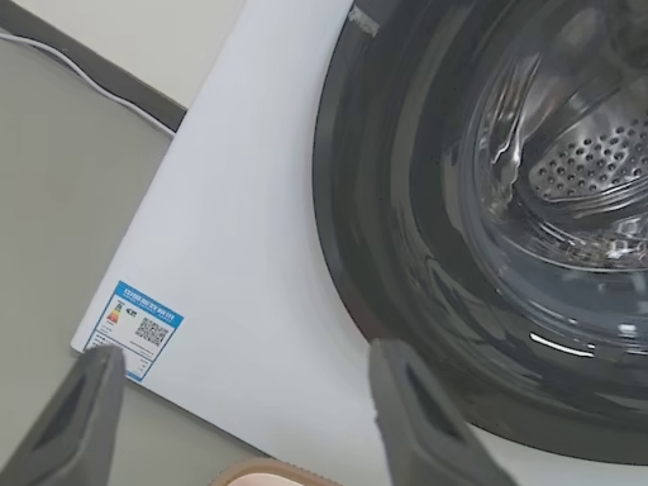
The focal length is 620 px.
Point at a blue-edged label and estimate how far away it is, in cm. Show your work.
Pixel: (137, 323)
Endpoints: (100, 313), (162, 350)
Size in the image = √((162 - 100)² + (350 - 313)²) = 72 px
Real size ≈ 7.4 cm
Depth = focal length × real size / size in the image = 620 × 7.4 / 72 = 63.7 cm
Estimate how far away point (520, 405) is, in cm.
52.8
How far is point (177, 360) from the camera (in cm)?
64.9
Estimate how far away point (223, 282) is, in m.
0.572
